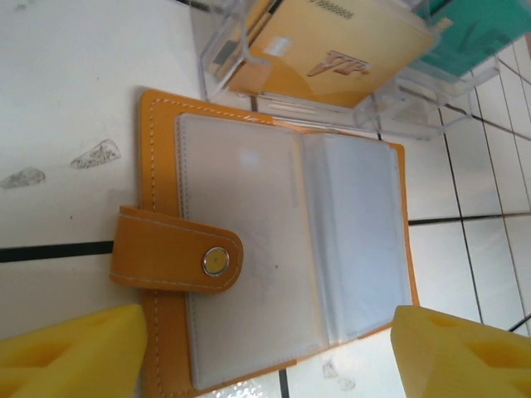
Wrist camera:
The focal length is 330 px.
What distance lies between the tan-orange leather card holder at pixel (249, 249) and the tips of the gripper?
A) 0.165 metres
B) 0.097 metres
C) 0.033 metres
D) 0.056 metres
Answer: C) 0.033 metres
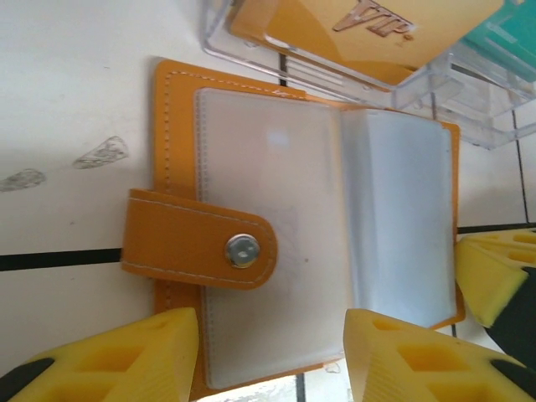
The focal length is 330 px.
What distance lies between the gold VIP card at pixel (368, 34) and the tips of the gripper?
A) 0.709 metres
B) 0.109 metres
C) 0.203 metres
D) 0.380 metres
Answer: B) 0.109 metres
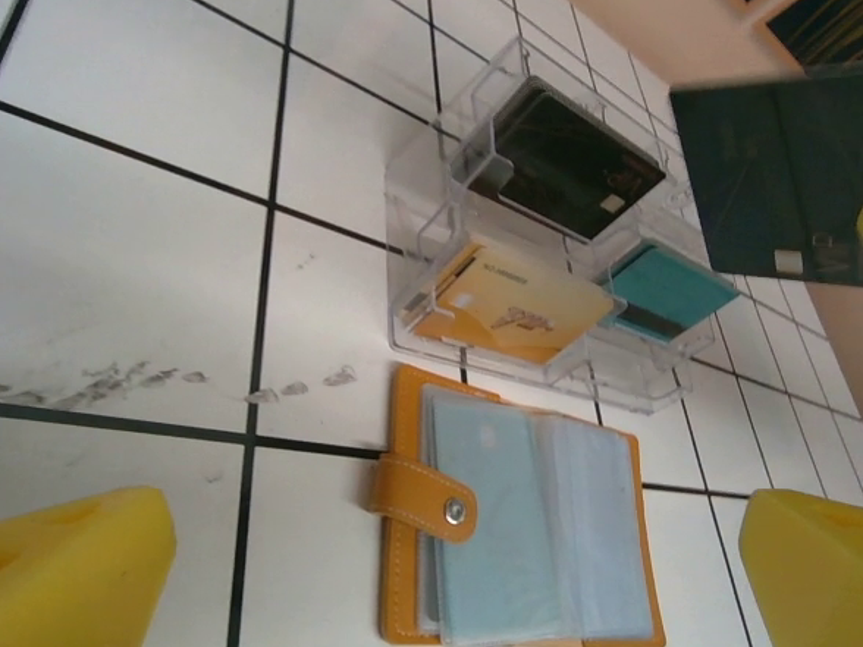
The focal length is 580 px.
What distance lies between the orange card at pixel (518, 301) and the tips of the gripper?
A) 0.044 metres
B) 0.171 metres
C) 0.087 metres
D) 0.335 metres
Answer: B) 0.171 metres
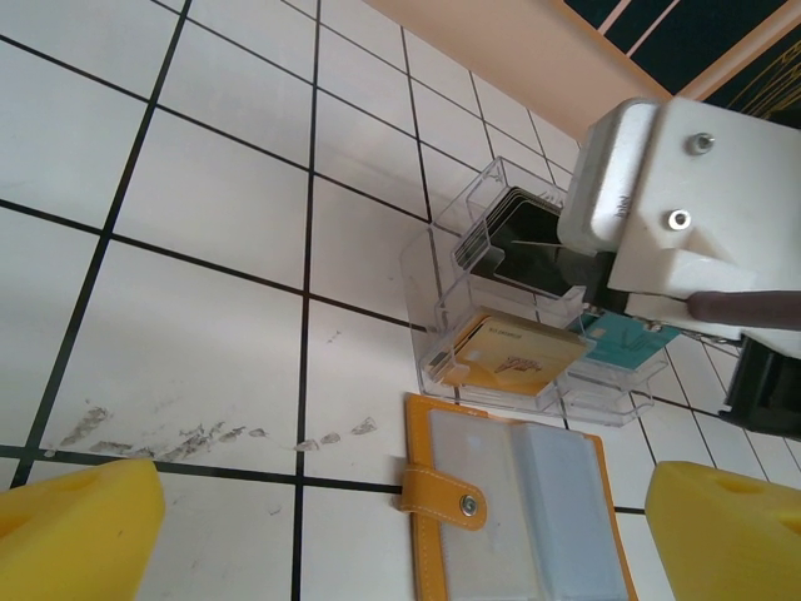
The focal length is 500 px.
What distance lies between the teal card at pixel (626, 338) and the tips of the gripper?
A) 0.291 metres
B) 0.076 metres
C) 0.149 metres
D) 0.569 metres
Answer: A) 0.291 metres
